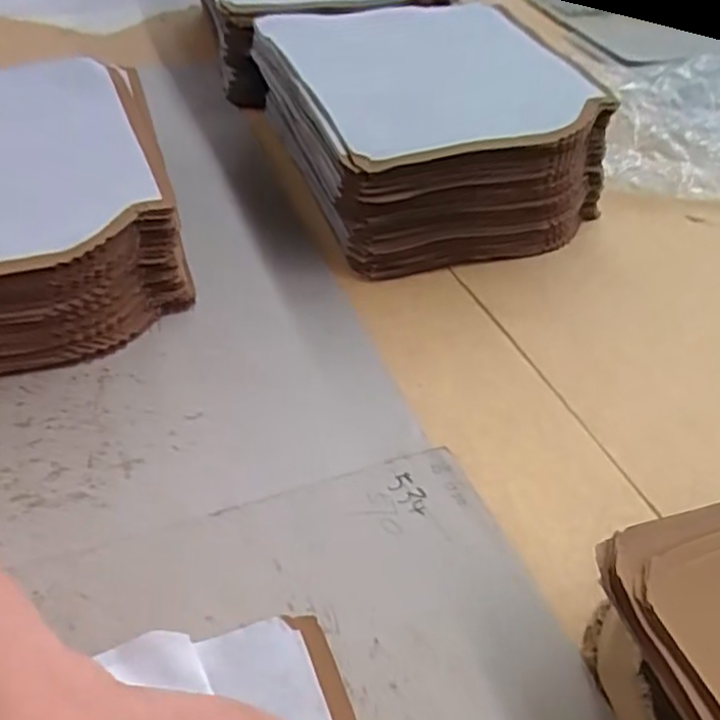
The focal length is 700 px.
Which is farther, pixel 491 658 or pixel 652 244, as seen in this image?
pixel 652 244

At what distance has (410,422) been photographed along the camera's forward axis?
1.294ft

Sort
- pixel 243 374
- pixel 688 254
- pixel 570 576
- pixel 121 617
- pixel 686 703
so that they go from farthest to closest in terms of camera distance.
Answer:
pixel 688 254
pixel 243 374
pixel 570 576
pixel 121 617
pixel 686 703

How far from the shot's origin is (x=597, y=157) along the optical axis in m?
0.545

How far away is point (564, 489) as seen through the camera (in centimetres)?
36.9

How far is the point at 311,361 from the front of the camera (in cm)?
42.6

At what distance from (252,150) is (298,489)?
0.332 m

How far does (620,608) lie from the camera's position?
25.8 cm

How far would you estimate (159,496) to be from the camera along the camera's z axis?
1.137 ft

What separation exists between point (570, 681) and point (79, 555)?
0.735 ft

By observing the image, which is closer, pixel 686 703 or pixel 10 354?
pixel 686 703

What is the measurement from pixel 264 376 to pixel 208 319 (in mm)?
68

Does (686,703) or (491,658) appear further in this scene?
(491,658)

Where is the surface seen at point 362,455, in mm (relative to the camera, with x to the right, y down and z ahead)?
(1, 51, 373)

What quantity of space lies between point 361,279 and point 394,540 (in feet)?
0.699

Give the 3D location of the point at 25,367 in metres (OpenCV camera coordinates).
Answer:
(-0.184, 0.004, 0.392)

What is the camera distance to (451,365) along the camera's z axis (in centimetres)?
43.8

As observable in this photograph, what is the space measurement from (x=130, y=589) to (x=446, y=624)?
0.463 feet

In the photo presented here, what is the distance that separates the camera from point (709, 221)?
589 millimetres

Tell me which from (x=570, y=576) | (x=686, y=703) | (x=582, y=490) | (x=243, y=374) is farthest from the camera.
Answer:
(x=243, y=374)

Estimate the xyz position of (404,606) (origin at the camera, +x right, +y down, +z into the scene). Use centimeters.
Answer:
(2.0, 11.3, 31.7)

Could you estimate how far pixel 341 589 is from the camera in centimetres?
31.9

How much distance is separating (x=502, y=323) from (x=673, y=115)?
370mm
